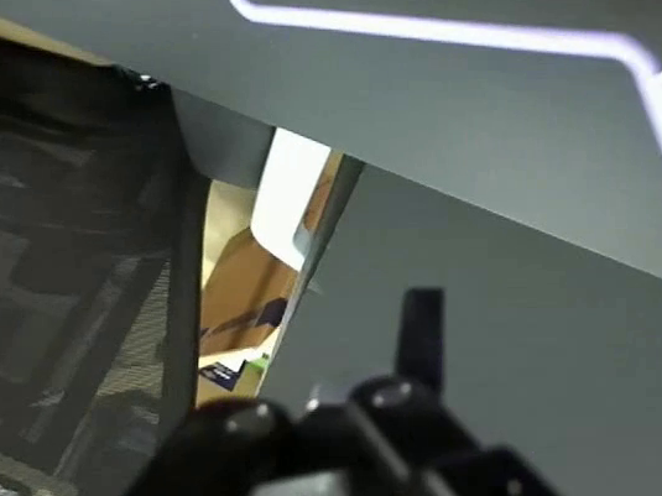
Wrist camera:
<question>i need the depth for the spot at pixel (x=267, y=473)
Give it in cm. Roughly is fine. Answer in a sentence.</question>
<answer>Its depth is about 11 cm.</answer>
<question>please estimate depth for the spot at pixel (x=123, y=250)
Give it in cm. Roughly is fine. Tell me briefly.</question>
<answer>89 cm or so.</answer>
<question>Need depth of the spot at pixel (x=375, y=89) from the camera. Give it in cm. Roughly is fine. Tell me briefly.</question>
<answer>41 cm, roughly.</answer>
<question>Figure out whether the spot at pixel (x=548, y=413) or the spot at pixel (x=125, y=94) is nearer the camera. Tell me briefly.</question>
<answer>The spot at pixel (x=548, y=413), it seems.</answer>
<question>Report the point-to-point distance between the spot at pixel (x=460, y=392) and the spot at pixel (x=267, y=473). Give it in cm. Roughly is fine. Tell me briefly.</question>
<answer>Approximately 65 cm.</answer>
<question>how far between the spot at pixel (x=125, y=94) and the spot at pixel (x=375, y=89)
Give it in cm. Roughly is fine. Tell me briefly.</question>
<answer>Roughly 62 cm in a straight line.</answer>
